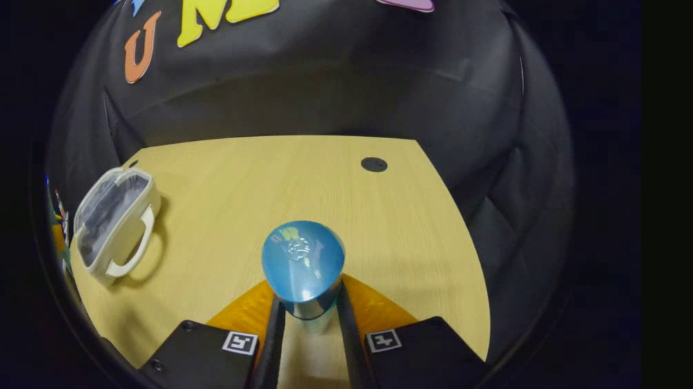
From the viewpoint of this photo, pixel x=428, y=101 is 53 centimeters away.
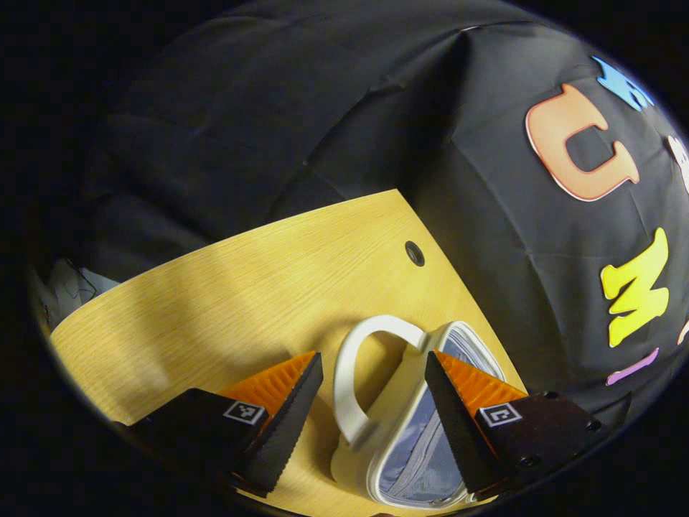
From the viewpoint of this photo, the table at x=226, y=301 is 14 centimeters away.
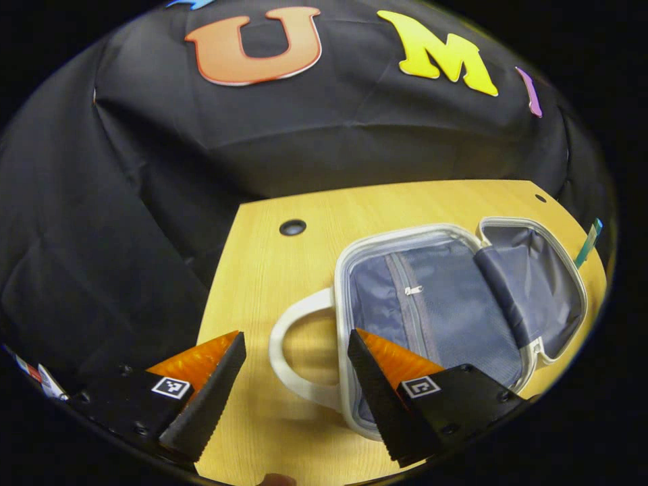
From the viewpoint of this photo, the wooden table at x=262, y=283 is 29 centimeters away.
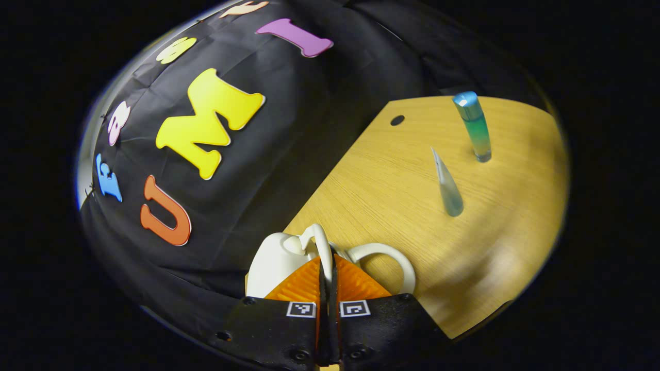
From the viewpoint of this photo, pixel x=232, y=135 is 39 centimeters away.
